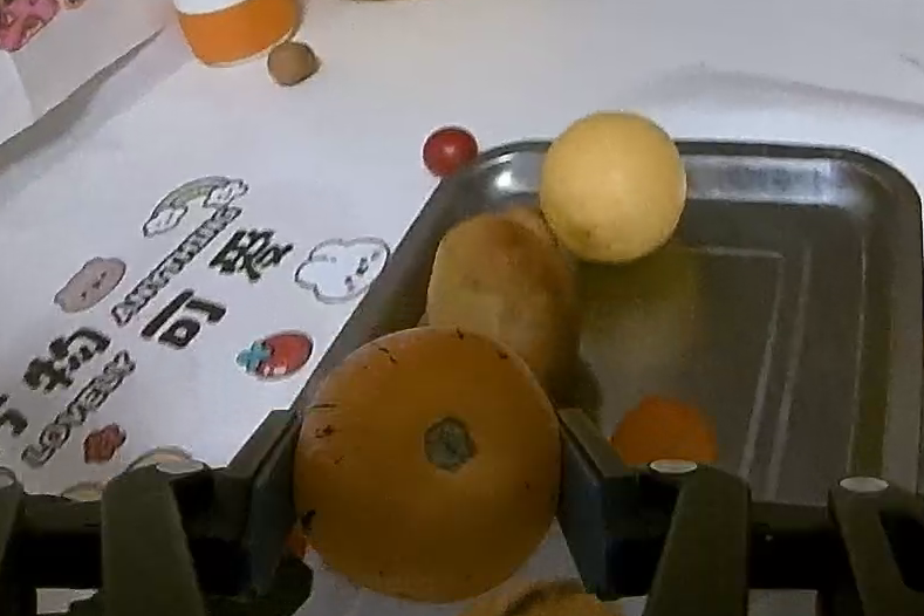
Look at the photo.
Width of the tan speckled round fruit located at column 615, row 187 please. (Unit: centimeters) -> Approx. 5.4 centimeters
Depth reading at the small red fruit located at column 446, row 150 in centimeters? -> Approx. 40.6 centimeters
